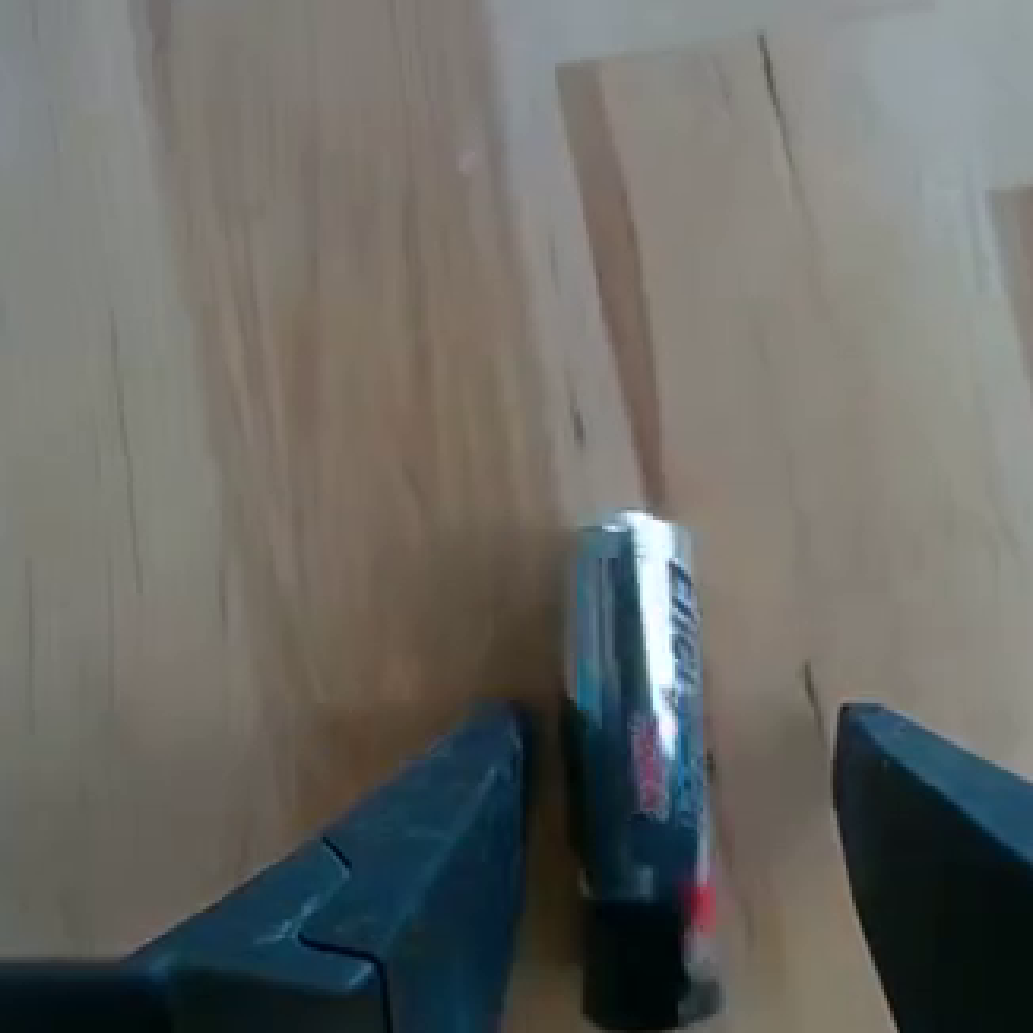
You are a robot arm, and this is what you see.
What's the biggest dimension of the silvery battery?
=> My estimate is 5.2 centimeters.
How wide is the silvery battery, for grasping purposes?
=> Around 1.4 centimeters, I'd say.
